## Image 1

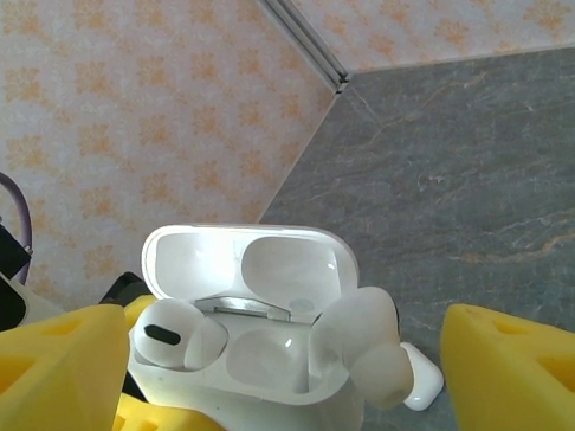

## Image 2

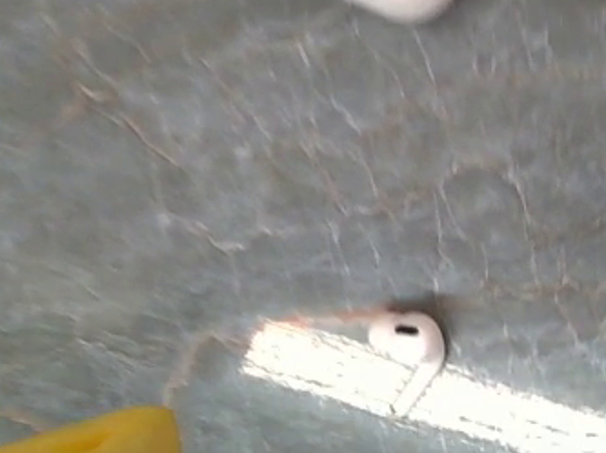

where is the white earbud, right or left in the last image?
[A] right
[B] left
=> A
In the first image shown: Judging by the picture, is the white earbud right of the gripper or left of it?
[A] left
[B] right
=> A
